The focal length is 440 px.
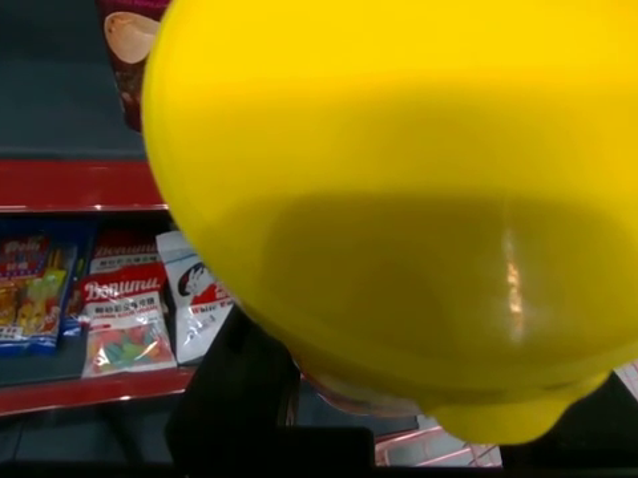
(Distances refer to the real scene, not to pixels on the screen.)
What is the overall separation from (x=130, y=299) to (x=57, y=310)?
106 mm

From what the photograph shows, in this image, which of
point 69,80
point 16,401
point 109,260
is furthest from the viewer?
point 109,260

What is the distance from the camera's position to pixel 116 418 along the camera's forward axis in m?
0.988

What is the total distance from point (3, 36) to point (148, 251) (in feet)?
1.273

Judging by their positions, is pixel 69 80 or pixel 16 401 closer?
pixel 69 80

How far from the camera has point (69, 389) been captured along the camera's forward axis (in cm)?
65.9

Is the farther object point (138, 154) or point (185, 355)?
point (185, 355)

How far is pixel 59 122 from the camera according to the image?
37.7 cm

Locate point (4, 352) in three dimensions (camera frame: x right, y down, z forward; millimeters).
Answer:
(-450, 163, 658)

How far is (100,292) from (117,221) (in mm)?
168

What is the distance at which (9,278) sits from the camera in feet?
2.319

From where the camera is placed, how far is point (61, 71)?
43.0 centimetres

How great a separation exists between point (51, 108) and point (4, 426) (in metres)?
0.866

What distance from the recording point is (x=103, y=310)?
0.694m

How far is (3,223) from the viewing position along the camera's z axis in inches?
29.81

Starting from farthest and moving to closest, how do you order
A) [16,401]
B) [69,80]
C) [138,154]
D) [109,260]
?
[109,260], [16,401], [69,80], [138,154]

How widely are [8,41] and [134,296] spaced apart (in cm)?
38.3

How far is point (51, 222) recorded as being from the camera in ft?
2.531

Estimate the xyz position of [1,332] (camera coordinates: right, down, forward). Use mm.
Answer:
(-453, 135, 658)

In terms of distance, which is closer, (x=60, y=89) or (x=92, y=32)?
(x=60, y=89)

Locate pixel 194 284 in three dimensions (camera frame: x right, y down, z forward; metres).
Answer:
(-0.202, 0.076, 0.730)

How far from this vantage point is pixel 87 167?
35.6 centimetres

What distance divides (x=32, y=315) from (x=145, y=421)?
42.8cm
